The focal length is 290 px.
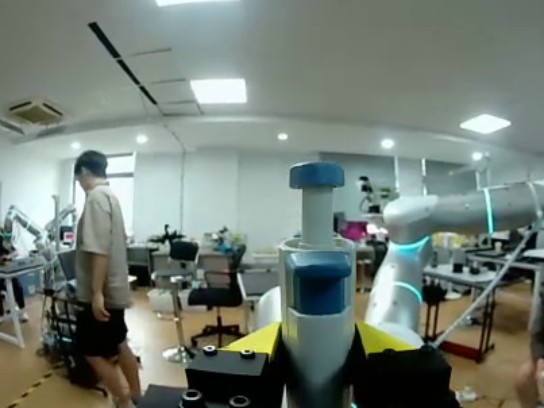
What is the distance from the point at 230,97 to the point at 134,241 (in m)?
3.384

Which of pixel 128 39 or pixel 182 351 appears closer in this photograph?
pixel 128 39

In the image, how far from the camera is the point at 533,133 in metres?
3.205

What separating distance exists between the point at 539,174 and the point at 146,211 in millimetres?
8227

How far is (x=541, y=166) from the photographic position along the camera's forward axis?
411.4cm

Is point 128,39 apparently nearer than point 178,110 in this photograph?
Yes

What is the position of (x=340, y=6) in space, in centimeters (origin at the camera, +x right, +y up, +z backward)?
(41.8, 138.9, -161.1)

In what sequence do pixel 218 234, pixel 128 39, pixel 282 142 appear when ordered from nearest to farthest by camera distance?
pixel 128 39, pixel 218 234, pixel 282 142

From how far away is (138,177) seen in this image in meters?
5.166

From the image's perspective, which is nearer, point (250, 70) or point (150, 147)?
point (250, 70)

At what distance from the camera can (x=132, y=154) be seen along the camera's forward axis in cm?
526.1

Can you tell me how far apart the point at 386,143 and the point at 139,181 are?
4.686 m

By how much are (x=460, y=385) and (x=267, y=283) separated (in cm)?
164.9

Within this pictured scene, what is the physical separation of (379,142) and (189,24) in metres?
3.893

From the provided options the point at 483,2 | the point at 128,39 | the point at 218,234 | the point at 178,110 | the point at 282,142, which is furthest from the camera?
the point at 282,142

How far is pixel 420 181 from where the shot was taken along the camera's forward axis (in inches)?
223.47

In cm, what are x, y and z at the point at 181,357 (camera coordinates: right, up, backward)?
(-85.9, -134.5, -222.7)

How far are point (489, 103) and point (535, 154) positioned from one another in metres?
3.446

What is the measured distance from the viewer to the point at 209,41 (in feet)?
6.845

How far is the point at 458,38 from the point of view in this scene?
1.671 metres

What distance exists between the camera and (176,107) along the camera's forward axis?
3.460 metres

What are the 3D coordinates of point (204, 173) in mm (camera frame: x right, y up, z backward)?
(-1264, 565, -5238)

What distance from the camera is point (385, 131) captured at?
413.7cm
